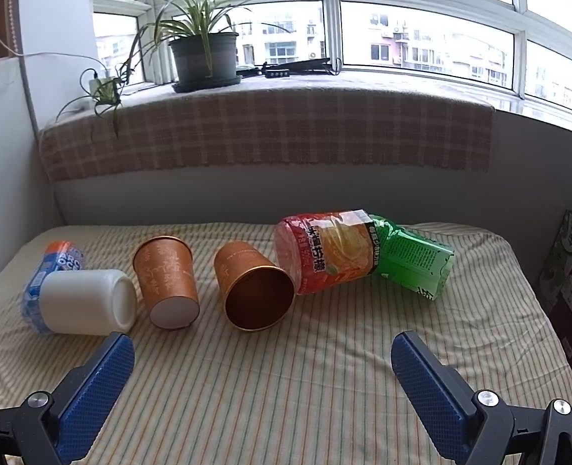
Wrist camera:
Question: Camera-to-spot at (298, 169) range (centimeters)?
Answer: About 52.7 centimetres

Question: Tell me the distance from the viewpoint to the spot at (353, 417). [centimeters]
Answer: About 21.3 centimetres

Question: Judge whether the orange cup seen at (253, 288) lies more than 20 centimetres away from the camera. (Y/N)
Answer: Y

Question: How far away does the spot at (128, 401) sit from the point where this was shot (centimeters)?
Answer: About 21.9 centimetres

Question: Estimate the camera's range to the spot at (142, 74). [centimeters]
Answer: About 106.0 centimetres

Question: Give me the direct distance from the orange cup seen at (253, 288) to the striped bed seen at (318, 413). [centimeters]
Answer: About 14.9 centimetres

